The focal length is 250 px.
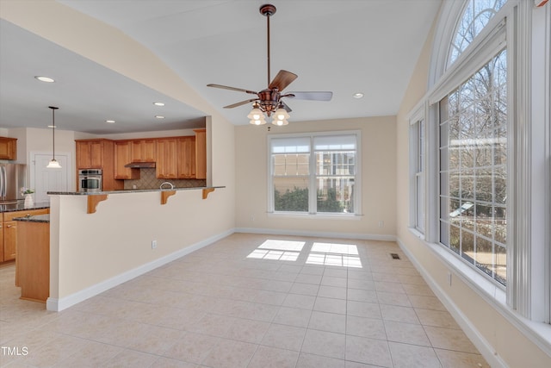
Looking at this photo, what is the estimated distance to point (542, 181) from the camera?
4.51 ft

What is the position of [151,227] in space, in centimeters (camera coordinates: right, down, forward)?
(-183, 65, 364)

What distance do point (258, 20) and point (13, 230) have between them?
476 centimetres

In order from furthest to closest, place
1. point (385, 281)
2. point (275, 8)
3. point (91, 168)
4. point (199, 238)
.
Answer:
1. point (91, 168)
2. point (199, 238)
3. point (385, 281)
4. point (275, 8)

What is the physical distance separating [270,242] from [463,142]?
3702 mm

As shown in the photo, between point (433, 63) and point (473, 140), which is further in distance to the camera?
point (433, 63)

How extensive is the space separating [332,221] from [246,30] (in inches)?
157

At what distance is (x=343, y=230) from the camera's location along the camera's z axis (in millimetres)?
5430

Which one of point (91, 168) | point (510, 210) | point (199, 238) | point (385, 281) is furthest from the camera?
point (91, 168)

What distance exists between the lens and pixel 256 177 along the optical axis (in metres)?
5.93

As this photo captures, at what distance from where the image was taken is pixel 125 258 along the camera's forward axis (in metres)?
3.22

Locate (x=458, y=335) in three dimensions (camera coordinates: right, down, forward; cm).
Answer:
(152, 126, 205)

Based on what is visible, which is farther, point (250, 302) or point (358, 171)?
point (358, 171)

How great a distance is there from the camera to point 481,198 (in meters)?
2.04

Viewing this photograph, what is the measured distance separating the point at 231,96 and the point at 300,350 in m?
3.94

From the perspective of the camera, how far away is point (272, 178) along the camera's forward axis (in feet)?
19.3

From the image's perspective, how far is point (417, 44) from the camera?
314cm

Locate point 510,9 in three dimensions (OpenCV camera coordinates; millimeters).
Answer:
(1422, -1055, 1491)

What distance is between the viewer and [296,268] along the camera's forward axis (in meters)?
3.67

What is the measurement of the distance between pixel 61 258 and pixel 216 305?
164 centimetres

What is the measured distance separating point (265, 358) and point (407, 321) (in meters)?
1.36

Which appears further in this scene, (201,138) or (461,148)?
(201,138)

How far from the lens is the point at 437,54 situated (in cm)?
287
